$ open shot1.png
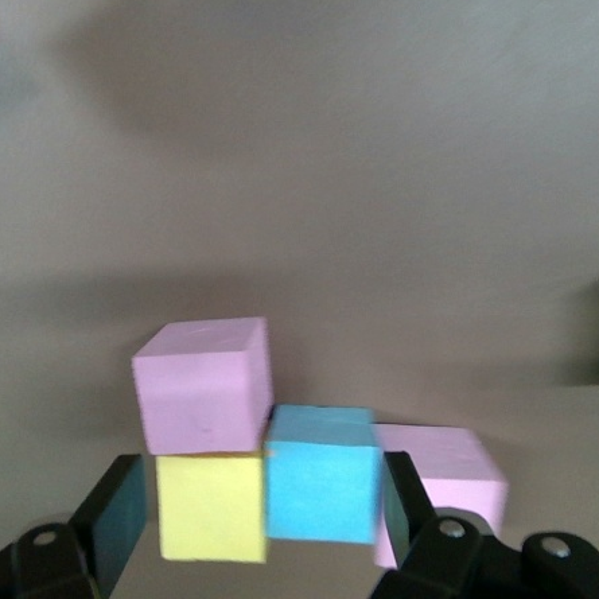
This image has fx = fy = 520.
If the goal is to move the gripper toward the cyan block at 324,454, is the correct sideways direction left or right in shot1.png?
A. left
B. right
B.
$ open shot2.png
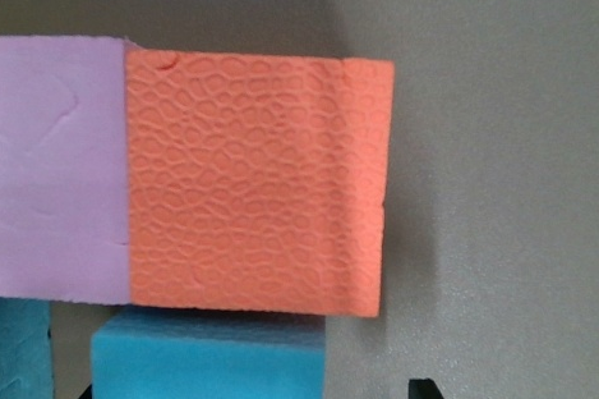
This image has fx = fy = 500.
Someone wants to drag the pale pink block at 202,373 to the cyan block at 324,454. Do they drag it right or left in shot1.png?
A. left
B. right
B.
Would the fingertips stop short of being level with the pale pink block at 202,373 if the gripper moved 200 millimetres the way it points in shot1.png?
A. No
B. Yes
A.
